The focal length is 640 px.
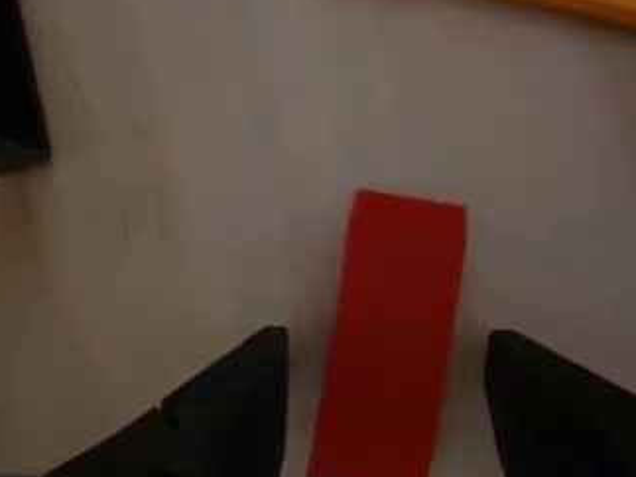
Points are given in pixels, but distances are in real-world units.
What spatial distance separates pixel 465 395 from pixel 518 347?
0.02 m

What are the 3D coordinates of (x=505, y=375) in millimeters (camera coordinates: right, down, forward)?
(29, 21, 96)

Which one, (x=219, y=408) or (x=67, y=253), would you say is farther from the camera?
(x=67, y=253)

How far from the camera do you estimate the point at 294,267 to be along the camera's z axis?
11.3 cm

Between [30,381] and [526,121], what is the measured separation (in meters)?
0.10

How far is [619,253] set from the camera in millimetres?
109

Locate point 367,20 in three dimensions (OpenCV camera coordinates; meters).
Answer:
(0.009, -0.039, 0.115)

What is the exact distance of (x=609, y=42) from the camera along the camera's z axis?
112 mm

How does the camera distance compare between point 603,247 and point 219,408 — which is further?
point 603,247

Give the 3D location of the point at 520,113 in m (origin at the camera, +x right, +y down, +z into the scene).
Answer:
(0.036, -0.022, 0.112)

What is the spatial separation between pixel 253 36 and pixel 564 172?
6.1 cm

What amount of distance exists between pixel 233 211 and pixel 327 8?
0.04 m

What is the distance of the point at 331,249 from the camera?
0.369 feet

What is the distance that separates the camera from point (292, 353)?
0.11 m

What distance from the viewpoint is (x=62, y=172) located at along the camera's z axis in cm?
11.7

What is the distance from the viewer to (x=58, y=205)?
0.382 ft

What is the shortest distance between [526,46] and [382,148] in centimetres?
3.2

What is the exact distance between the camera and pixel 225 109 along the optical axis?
0.12 meters

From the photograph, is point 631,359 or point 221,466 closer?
point 221,466

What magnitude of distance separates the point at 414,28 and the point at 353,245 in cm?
4.1

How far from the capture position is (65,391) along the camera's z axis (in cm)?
11.4
